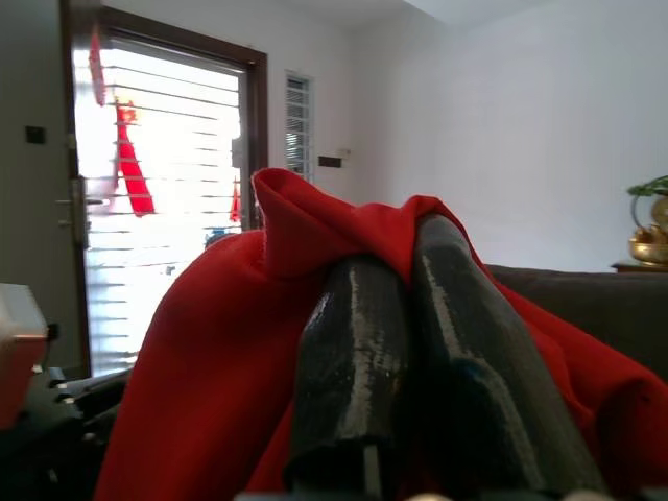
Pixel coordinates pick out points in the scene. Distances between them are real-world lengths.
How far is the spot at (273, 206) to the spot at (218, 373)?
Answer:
3.8 cm.
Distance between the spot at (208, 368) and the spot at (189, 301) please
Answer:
1.5 cm.
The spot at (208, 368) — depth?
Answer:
8.8 cm.
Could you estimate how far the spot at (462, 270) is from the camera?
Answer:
6.4 cm.
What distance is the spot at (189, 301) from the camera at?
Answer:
9.1 cm.
